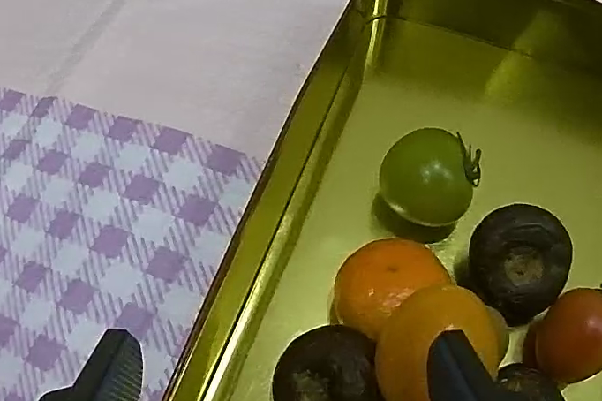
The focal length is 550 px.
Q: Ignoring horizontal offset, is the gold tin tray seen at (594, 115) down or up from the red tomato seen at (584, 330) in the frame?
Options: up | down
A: up
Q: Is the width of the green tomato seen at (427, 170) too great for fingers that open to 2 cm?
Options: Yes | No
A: Yes
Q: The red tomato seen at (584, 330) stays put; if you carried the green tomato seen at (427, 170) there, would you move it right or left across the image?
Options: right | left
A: right
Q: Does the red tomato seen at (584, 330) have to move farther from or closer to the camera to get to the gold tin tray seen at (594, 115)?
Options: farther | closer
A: farther
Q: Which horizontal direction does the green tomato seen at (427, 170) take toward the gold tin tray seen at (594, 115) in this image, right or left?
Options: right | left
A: right
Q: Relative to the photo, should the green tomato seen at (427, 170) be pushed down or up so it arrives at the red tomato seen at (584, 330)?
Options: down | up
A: down
